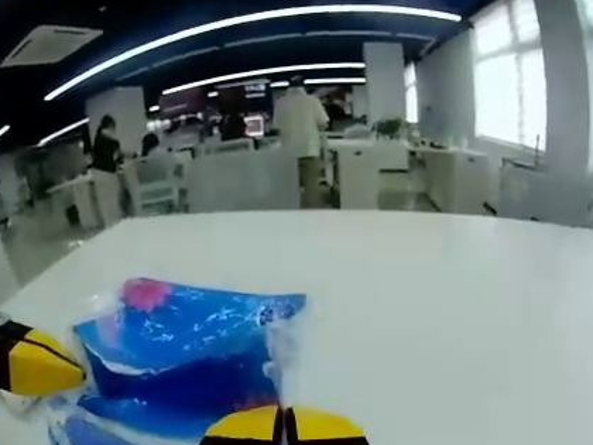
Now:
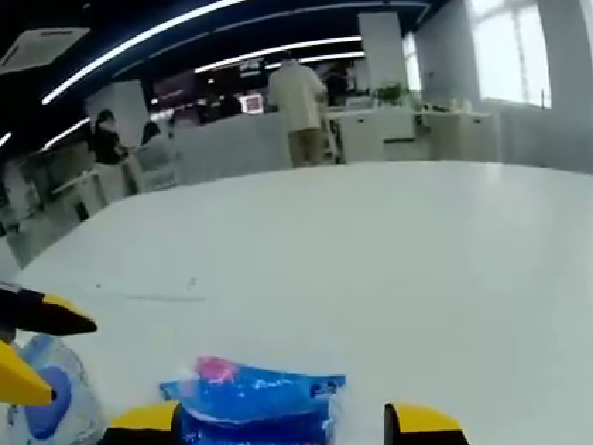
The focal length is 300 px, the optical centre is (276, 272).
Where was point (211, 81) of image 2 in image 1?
[212, 94]
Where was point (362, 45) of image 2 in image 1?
[364, 73]
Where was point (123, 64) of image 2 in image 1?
[129, 69]
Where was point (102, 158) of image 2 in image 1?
[99, 164]
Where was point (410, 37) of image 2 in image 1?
[411, 68]
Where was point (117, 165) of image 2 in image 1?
[114, 174]
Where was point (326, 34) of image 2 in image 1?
[331, 59]
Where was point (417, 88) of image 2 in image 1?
[414, 120]
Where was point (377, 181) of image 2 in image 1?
[385, 235]
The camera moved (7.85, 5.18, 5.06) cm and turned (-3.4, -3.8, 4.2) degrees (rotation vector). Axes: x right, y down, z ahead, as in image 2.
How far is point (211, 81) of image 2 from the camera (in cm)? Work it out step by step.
Same point in image 1: (212, 94)
Lens distortion: too large to triangulate
Depth ≈ 281.0 cm
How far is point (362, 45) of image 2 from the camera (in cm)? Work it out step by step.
Same point in image 1: (364, 73)
Lens distortion: too large to triangulate
Depth ≈ 415.2 cm
